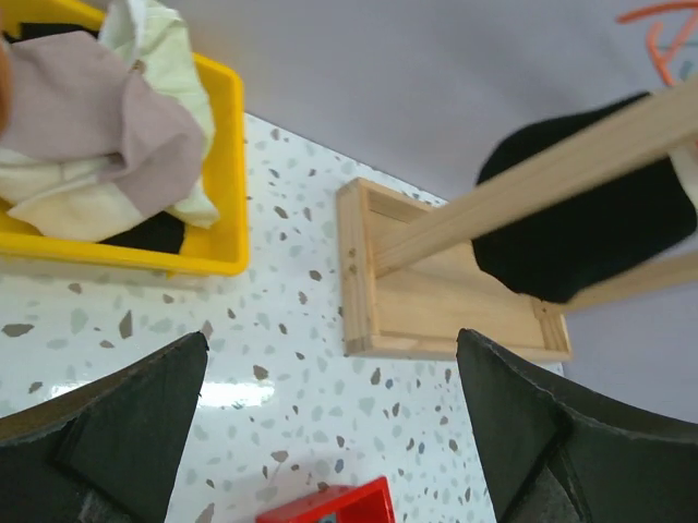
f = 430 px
### distance the surface at <247, 238> and the surface at <611, 201>
A rough figure will do. Answer in a sentence.
The distance separating the surface at <247, 238> and the surface at <611, 201> is roughly 37 cm.

### Under 30 cm from the camera, the surface at <461, 493>?
No.

### camera to the surface at <592, 78> distance pls
A rough figure will do. Answer in a sentence.
The surface at <592, 78> sits 55 cm from the camera.

### Looking at this photo, what's the depth of the surface at <247, 238>? A rough figure will do. Answer in a sentence.
As far as I can tell, the surface at <247, 238> is 43 cm from the camera.

### what depth is the surface at <611, 201> at
A rough figure will do. Answer in a sentence.
The camera depth at the surface at <611, 201> is 42 cm.

